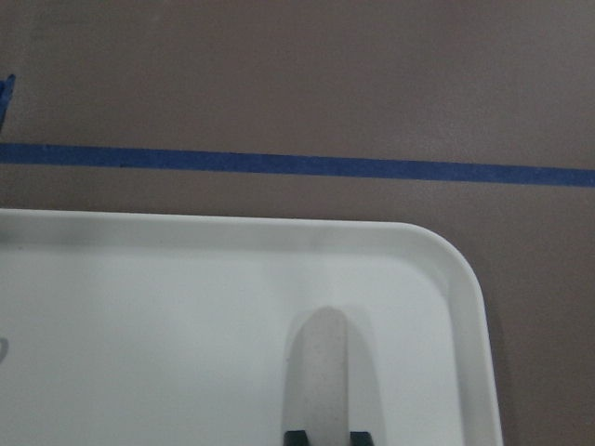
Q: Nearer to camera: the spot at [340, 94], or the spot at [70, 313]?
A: The spot at [70, 313].
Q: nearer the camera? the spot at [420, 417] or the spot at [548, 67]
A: The spot at [420, 417].
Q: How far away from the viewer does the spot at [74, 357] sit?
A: About 16.5 cm.
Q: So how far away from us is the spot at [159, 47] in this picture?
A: About 21.9 cm.
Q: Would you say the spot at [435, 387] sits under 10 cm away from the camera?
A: Nope.
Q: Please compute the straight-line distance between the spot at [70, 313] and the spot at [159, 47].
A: About 13.5 cm.
